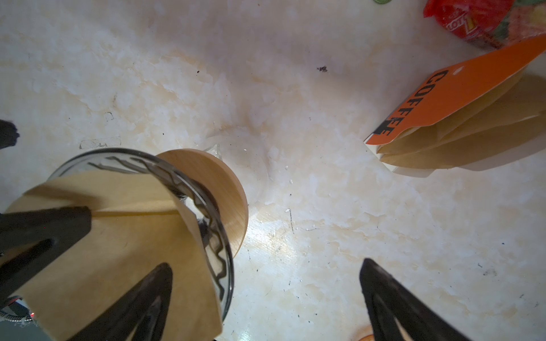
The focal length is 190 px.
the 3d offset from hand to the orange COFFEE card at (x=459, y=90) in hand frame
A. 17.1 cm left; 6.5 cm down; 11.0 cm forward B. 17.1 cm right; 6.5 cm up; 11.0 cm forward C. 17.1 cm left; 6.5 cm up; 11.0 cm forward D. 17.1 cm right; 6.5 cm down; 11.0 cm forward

B

